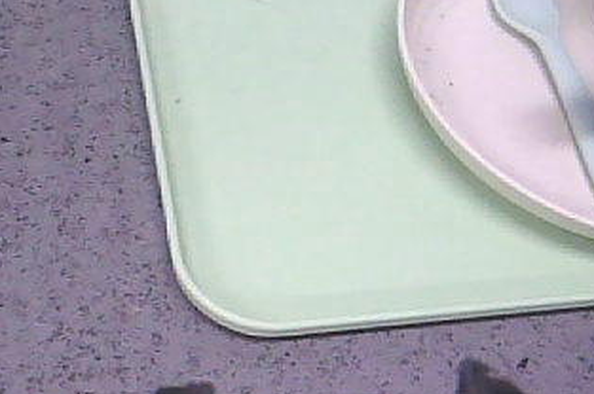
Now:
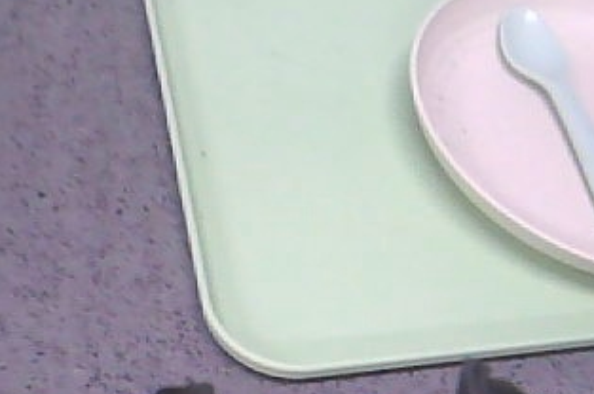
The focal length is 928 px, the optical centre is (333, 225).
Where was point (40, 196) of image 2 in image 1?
[3, 140]
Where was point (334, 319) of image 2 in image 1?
[309, 276]
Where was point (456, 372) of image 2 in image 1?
[434, 333]
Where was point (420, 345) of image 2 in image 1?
[397, 305]
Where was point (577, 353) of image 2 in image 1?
[559, 315]
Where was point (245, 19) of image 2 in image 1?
out of view
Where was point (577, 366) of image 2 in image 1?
[559, 329]
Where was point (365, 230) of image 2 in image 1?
[344, 184]
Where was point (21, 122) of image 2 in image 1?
out of view
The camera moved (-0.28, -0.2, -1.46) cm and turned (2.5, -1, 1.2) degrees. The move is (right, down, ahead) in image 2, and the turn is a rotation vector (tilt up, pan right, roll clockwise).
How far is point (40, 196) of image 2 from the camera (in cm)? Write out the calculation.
Match in image 1: (3, 140)
Lens distortion: small
With the camera's turn undone = (3, 140) rotated by (-2.5, 1, -1.2) degrees = (21, 188)
Shift in x = 21 - 40 = -19 px
Pixels from centre = 21 - 333 = -312 px
Depth = (focal length * move right - pixels from centre * move ahead) / shift = (928 * (-0.28) - (-312) * (-1.46)) / (-19) = (-259.84 - 455.52) / (-19) = -715.36 / (-19) = 37.7 cm
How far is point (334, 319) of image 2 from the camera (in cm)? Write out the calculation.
Match in image 1: (309, 276)
Lens distortion: small
With the camera's turn undone = (309, 276) rotated by (-2.5, 1, -1.2) degrees = (327, 317)
Shift in x = 327 - 334 = -7 px, too small to triangulate
Estimated depth: about 36.1 cm
